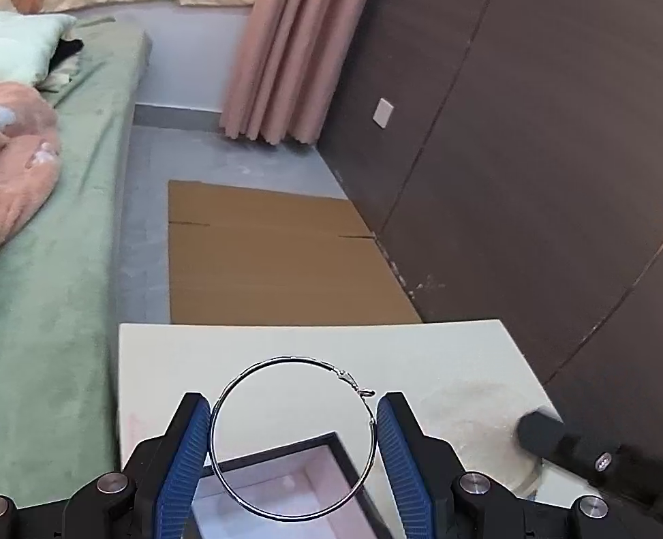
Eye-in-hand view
I need to know if the dark panelled wall at pixel (593, 127) is closer than 40 centimetres to the camera. Return a boolean.
Answer:
False
I need to know if the cream table at pixel (438, 358) is closer than 70 centimetres to the camera. Return a boolean.
Answer:
True
I need to know if the bed at pixel (43, 296) is closer than 20 centimetres to the camera. Return a boolean.
Answer:
False
I need to know if the spot at (439, 285) is closer than 90 centimetres to the camera. Return a boolean.
Answer:
False
I need to know if the spot at (311, 118) is closer than 90 centimetres to the camera. Return a boolean.
Answer:
False
